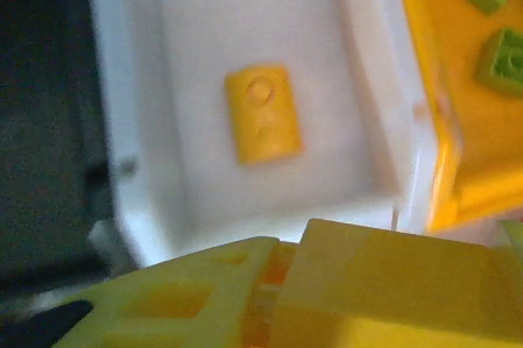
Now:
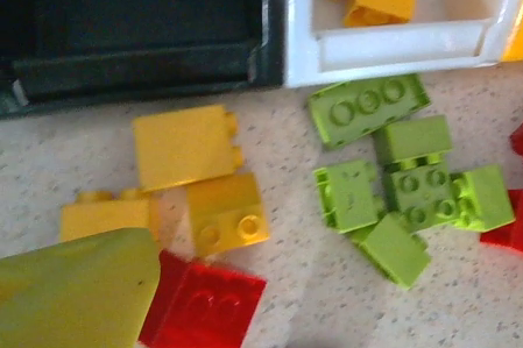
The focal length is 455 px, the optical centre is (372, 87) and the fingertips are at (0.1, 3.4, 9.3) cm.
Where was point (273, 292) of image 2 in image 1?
out of view
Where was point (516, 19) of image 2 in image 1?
[431, 200]
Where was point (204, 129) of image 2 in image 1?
out of view
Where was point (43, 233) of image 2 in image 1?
out of view
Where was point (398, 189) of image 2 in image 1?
out of view
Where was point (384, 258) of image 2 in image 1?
out of view
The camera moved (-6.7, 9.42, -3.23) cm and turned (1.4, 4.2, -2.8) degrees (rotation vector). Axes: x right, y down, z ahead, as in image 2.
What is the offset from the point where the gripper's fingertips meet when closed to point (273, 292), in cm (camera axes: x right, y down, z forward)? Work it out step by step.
Same point in image 1: out of view, so can't triangulate
Depth by eye ~ 22.1 cm
Right of the camera = (x - centre x) * depth / focal length = (273 - 372) * 22.1 / 455 = -4.8 cm
Down from the camera = (y - centre y) * depth / focal length = (292 - 87) * 22.1 / 455 = 10.0 cm
Offset = (right, down, depth) - fingertips = (-4.8, 10.0, 22.1) - (0.1, 3.4, 9.3) = (-4.9, 6.6, 12.8) cm
Between the fingers? no
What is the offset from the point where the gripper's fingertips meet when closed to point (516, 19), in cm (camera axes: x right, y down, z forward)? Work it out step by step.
Same point in image 1: (431, 200)
Lens distortion: small
Without the rotation = (431, 200) rotated by (-1.4, -4.2, 2.8) degrees = (392, 213)
Shift in y = 213 - 19 = 194 px
Pixels from centre = 213 - 87 = 126 px
Depth = (focal length * move down - pixels from centre * move ahead) / shift = (455 * 9.42 - 126 * (-3.23)) / 194 = (4286.1 - (-406.98)) / 194 = 4693.08 / 194 = 24.2 cm
Right of the camera = (x - centre x) * depth / focal length = (516 - 372) * 24.2 / 455 = 7.7 cm
Down from the camera = (y - centre y) * depth / focal length = (19 - 87) * 24.2 / 455 = -3.6 cm
Offset = (right, down, depth) - fingertips = (7.7, -3.6, 24.2) - (0.1, 3.4, 9.3) = (7.6, -7.0, 14.9) cm
Between the fingers? no
